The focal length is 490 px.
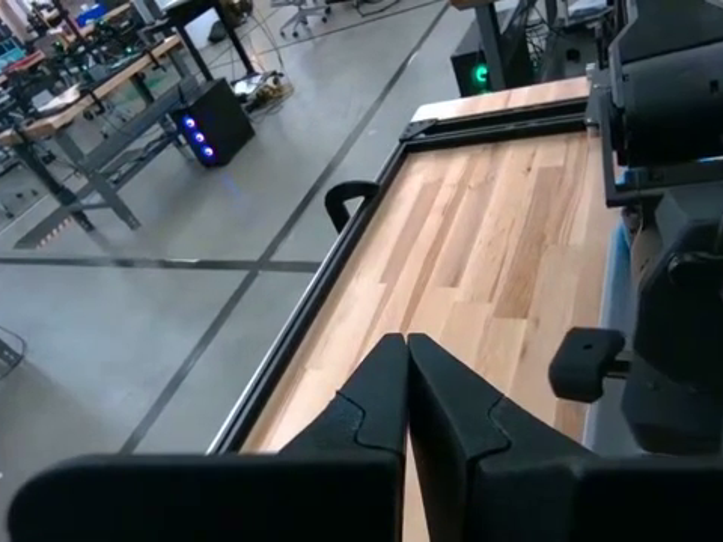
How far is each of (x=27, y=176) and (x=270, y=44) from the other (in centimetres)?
265.8

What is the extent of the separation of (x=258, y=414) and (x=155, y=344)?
1.911 meters

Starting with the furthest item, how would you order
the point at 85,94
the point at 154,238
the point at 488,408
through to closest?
the point at 154,238
the point at 85,94
the point at 488,408

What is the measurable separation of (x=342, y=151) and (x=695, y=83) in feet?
9.601

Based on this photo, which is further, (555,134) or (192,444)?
(192,444)

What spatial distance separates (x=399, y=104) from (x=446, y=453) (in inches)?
133.71

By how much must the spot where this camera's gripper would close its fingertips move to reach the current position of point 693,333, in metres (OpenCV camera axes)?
(0.130, 0.007, 0.095)

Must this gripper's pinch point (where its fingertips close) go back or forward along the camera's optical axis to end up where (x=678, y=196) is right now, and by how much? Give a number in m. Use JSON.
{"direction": "forward", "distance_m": 0.109}

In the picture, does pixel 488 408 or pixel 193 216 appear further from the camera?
pixel 193 216

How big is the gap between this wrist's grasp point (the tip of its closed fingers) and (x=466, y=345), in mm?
438

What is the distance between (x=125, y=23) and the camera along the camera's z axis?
3496 mm

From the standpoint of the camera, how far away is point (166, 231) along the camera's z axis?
10.299 feet

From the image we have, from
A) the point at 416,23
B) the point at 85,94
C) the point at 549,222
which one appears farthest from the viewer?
the point at 416,23

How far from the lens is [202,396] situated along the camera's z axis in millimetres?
1896

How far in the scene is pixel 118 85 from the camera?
296.0 cm

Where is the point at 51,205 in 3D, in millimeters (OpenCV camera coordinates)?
(-2528, -534, 3979)

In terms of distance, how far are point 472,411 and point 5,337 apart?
354.9 cm

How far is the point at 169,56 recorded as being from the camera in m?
3.413

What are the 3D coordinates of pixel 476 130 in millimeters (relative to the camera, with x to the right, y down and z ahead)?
(198, -242, 837)

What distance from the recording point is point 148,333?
2368 millimetres

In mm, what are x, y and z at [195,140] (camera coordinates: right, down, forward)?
(-1162, -909, 3413)

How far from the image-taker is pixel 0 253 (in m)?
3.828

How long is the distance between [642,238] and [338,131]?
322.7cm

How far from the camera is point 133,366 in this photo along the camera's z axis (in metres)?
2.213

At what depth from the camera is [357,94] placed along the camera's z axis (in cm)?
371.6

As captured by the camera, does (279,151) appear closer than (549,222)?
No

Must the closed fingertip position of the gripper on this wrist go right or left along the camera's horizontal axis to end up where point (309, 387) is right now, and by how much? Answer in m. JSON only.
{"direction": "left", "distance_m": 0.072}
